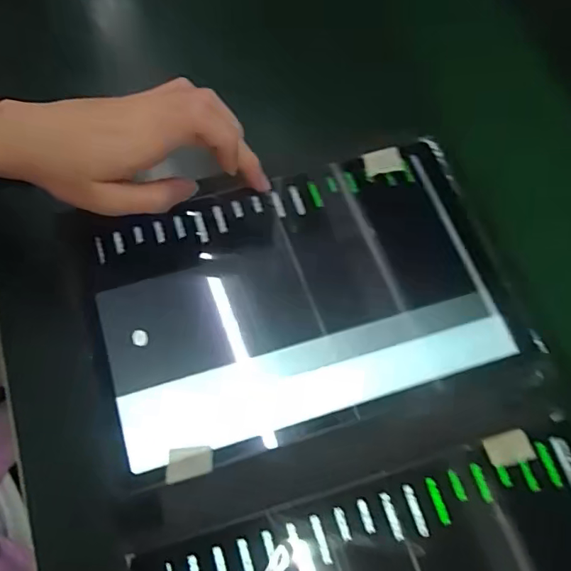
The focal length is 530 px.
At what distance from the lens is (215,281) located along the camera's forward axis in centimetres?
32.5

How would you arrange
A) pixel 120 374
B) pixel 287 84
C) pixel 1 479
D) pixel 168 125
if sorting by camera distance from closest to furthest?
1. pixel 168 125
2. pixel 120 374
3. pixel 1 479
4. pixel 287 84

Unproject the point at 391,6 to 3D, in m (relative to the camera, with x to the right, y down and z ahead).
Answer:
(0.153, -0.406, 0.787)

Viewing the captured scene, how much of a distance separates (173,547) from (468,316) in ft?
0.704

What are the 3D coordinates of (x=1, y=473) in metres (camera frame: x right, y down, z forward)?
(-0.243, 0.161, 0.435)

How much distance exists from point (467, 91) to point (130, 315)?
0.737 metres

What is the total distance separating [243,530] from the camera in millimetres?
276

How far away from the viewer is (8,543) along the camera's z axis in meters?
0.395

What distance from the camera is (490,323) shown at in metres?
0.328

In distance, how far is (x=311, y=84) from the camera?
92.3 centimetres

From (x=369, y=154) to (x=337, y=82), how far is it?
601mm

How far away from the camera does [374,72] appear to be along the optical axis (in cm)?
88.8

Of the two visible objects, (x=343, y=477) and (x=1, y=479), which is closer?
(x=343, y=477)

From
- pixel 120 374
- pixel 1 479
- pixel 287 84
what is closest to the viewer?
pixel 120 374

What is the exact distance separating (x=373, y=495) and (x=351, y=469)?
0.017 m

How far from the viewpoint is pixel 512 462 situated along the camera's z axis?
0.298 metres

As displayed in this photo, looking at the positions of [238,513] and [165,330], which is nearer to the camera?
[238,513]

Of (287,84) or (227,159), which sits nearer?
(227,159)

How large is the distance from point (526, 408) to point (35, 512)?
1.021 ft

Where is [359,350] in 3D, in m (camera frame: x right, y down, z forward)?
(0.044, 0.039, 0.317)

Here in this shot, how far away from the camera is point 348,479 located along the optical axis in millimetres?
289

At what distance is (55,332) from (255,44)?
0.671m

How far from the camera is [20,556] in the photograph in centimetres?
39.7
